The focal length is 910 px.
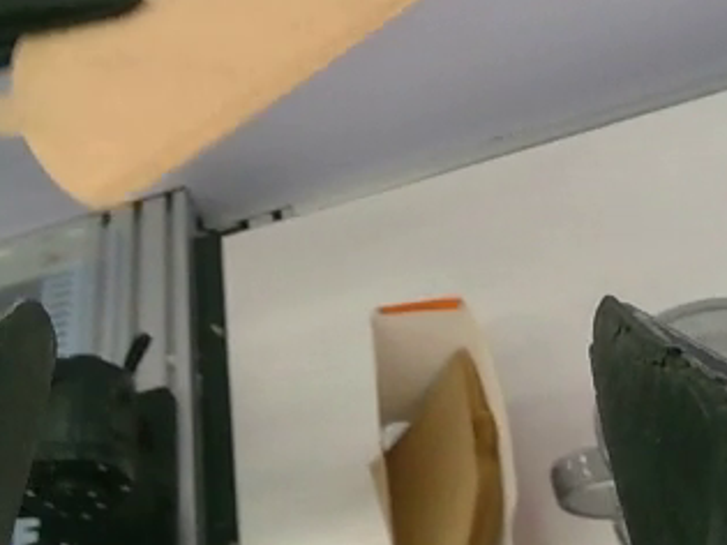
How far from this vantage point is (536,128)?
80.1cm

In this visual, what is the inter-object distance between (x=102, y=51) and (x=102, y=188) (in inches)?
2.33

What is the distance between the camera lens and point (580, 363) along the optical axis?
0.599 m

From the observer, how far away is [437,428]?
53.1cm

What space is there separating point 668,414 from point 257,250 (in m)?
0.629

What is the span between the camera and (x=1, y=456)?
127mm

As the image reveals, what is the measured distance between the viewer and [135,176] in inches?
7.55

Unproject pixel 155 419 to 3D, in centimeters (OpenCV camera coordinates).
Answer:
(-14.6, 10.2, 64.2)

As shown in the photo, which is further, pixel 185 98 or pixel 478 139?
pixel 478 139

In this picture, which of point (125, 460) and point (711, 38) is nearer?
point (125, 460)

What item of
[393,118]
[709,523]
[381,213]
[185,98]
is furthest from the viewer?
[393,118]

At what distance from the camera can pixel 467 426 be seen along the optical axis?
49.9 centimetres

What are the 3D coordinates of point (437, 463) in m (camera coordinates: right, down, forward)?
(0.042, 0.107, 0.525)

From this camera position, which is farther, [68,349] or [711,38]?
[711,38]

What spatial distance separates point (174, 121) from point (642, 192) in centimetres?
53.4

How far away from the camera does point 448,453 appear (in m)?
0.516

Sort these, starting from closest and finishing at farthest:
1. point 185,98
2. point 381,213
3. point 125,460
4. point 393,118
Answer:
point 185,98 < point 125,460 < point 381,213 < point 393,118

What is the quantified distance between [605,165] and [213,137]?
54.8 cm

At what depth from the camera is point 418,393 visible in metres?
0.550

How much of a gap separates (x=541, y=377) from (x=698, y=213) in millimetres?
173

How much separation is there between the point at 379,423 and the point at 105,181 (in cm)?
39.5

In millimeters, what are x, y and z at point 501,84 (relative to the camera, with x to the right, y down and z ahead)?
(118, -161, 766)

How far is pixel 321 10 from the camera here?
0.225 meters
